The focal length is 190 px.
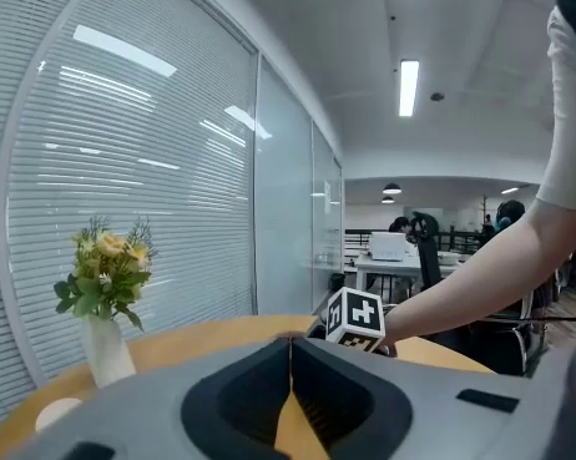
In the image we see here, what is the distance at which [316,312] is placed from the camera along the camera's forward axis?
2.18 m

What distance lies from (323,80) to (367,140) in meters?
1.51

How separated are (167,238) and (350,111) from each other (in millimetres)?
3837

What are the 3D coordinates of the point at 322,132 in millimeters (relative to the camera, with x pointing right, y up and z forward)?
(450, 1294, 2355)

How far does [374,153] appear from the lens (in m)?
3.45

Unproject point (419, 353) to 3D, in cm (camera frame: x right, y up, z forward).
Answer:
(33.1, -30.0, 35.3)

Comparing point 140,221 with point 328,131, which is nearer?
point 140,221

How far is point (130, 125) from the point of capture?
1.615ft

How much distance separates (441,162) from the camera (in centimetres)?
298.4

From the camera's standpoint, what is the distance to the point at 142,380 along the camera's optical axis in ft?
0.16

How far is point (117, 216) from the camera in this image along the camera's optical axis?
479 mm

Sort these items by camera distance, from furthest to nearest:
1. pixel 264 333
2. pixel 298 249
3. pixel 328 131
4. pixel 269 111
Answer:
1. pixel 328 131
2. pixel 298 249
3. pixel 269 111
4. pixel 264 333

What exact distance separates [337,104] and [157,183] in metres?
3.46

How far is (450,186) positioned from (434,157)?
187.7cm

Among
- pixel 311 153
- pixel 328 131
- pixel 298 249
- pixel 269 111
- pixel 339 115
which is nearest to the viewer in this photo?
pixel 269 111

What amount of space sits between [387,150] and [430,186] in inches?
86.11

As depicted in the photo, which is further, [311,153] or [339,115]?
[339,115]

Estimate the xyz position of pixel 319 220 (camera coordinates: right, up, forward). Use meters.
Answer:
(0.385, 0.124, 2.266)

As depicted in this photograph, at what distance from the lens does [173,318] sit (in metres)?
0.63

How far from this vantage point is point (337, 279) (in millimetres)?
2765

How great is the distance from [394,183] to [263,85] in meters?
4.48

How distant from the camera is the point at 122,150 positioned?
1.580 ft

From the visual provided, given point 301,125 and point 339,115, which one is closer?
point 301,125
